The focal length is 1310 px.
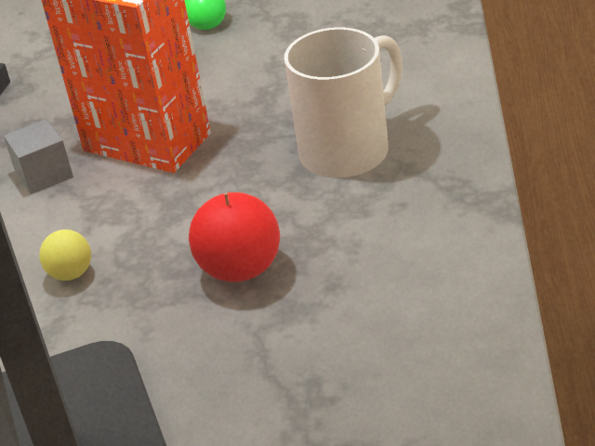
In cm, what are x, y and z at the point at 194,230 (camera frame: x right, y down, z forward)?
(-7.7, 0.6, 97.8)

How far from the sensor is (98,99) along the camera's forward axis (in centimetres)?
111.0

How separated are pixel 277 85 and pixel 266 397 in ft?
1.277

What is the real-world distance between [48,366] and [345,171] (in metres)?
0.383

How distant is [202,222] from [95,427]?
17.5cm

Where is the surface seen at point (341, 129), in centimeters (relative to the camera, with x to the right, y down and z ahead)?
(3.6, -7.5, 105.8)

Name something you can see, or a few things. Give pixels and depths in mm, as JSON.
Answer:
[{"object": "ball", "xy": [65, 255], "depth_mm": 1004}]

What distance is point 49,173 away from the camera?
1.121 meters

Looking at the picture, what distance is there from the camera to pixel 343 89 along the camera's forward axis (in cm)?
103.5

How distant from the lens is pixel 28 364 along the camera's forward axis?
0.771 metres

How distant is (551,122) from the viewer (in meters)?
2.300

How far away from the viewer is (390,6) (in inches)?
50.86

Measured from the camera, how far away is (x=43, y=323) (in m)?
0.995

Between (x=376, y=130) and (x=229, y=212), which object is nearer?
(x=229, y=212)

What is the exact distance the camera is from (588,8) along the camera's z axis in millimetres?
2572

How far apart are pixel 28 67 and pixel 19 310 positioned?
0.587 m

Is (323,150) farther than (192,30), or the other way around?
(192,30)

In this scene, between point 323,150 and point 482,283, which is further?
point 323,150
